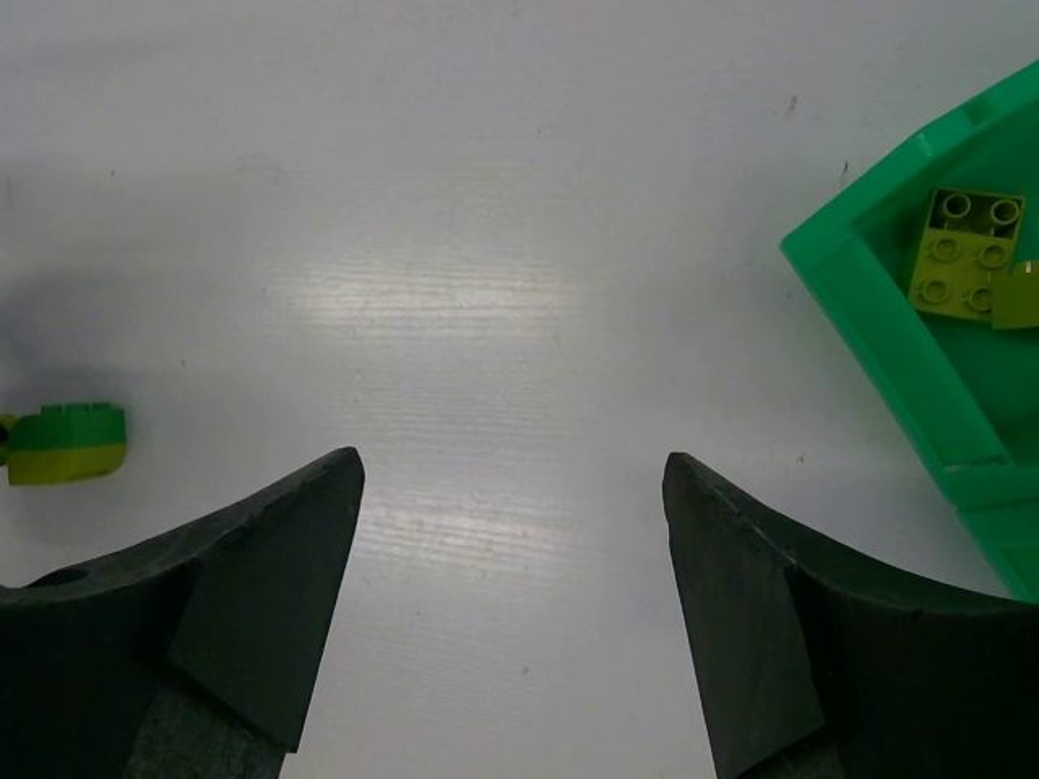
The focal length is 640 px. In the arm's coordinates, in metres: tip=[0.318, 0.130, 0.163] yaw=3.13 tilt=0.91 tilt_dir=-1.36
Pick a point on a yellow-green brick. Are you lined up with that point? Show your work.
Yellow-green brick: pixel (968, 250)
Spot straight below the gripper: (611, 429)
Error right in the image ≈ 0.137 m
Error up in the image ≈ 0.071 m
Image right, in the arm's axes = (cos(yaw), sin(yaw)) = (cos(3.13), sin(3.13)) = (-1.000, 0.012)
Image up, in the arm's axes = (-sin(yaw), cos(yaw)) = (-0.012, -1.000)
Move = error right × image right + error up × image up = 0.137 × (-1.000, 0.012) + 0.071 × (-0.012, -1.000) = (-0.138, -0.069) m
Target = tip + move = (0.318, 0.130) + (-0.138, -0.069) = (0.180, 0.061) m
Distance to move = √((-0.138)² + (-0.069)²) = 0.154 m
Lined up (within 0.02 m)? 0.154 ≥ 0.02, so no
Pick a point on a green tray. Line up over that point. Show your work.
Green tray: pixel (883, 333)
Spot straight below the gripper: (611, 429)
Error right in the image ≈ 0.104 m
Error up in the image ≈ 0.038 m
Image right, in the arm's axes = (cos(yaw), sin(yaw)) = (cos(3.13), sin(3.13)) = (-1.000, 0.012)
Image up, in the arm's axes = (-sin(yaw), cos(yaw)) = (-0.012, -1.000)
Move = error right × image right + error up × image up = 0.104 × (-1.000, 0.012) + 0.038 × (-0.012, -1.000) = (-0.104, -0.037) m
Target = tip + move = (0.318, 0.130) + (-0.104, -0.037) = (0.214, 0.093) m
Distance to move = √((-0.104)² + (-0.037)²) = 0.110 m
Lined up already (within 0.02 m)? 0.110 ≥ 0.02, so no
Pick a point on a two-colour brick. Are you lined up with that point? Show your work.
Two-colour brick: pixel (65, 443)
Spot straight below the gripper: (611, 429)
Error right in the image ≈ -0.281 m
Error up in the image ≈ -0.011 m
Image right, in the arm's axes = (cos(yaw), sin(yaw)) = (cos(3.13), sin(3.13)) = (-1.000, 0.012)
Image up, in the arm's axes = (-sin(yaw), cos(yaw)) = (-0.012, -1.000)
Move = error right × image right + error up × image up = -0.281 × (-1.000, 0.012) + (-0.011) × (-0.012, -1.000) = (0.281, 0.008) m
Target = tip + move = (0.318, 0.130) + (0.281, 0.008) = (0.599, 0.138) m
Distance to move = √(0.281² + 0.008²) = 0.281 m
Lined up (within 0.02 m)? 0.281 ≥ 0.02, so no
